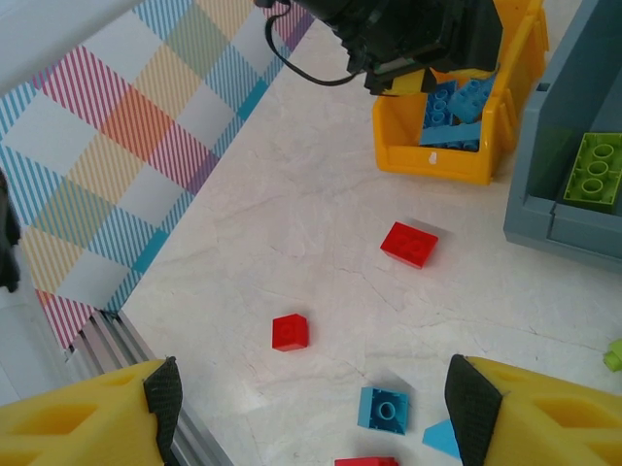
How much does the wrist need to advance for the fingertips to be even with the small orange-yellow plastic bin near 398,116? -> 0.351 m.
Forward gap along the gripper's axis between gripper tips and the green lego near 593,188? -> 0.217 m.
how much do i slide the jaws over and up or down so they're lined up on the deep grey-blue plastic bin near 575,101 -> Right by 0.200 m, up by 0.037 m.
How far must I translate sideways so my jaws align with the red studded plastic brick near 409,245? -> Right by 0.094 m.
With respect to the gripper, is the small orange-yellow plastic bin near 398,116 located on the left or on the right? -> Right.
how far ahead along the gripper direction is the red studded plastic brick near 409,245 -> 0.251 m.
